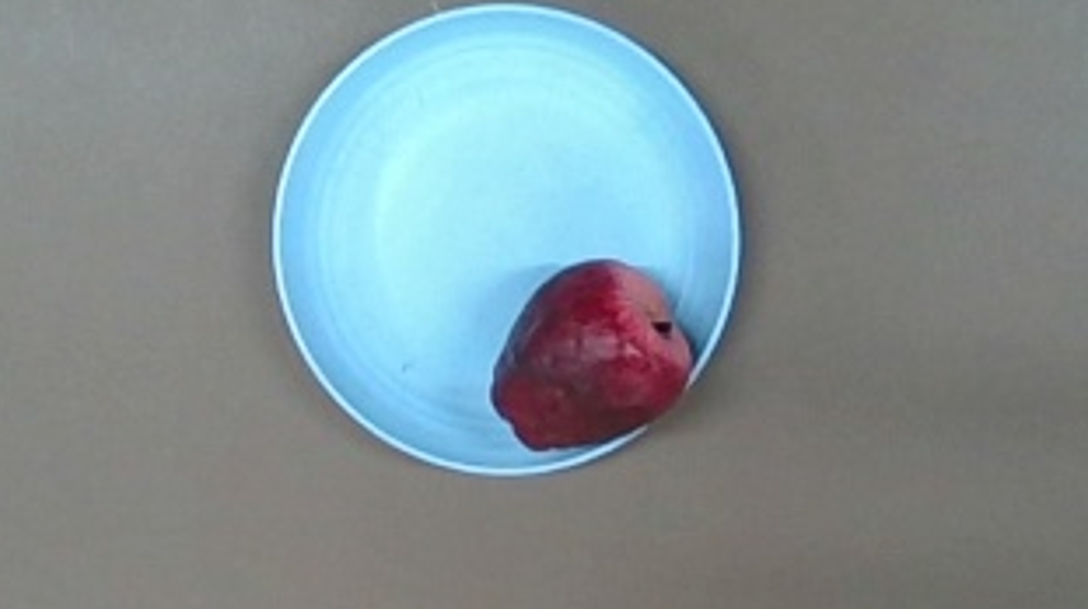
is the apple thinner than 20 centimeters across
yes
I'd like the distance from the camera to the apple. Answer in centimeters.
~54.0 centimeters
